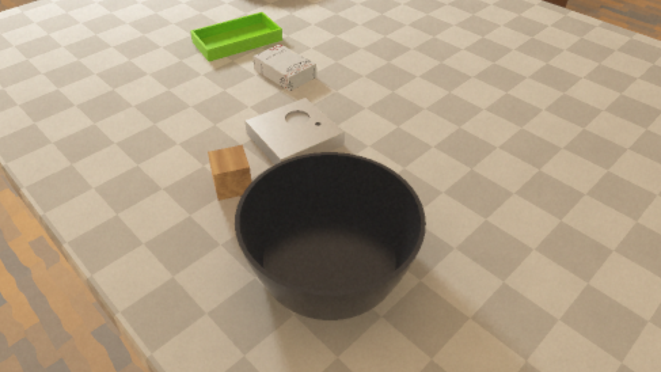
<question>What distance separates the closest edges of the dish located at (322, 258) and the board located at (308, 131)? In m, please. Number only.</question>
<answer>0.049</answer>
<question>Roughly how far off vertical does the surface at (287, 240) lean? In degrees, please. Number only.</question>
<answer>90</answer>
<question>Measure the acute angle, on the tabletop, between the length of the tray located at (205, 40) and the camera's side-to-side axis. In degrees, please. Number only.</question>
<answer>32</answer>
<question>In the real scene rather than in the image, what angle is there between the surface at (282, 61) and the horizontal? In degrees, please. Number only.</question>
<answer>0</answer>
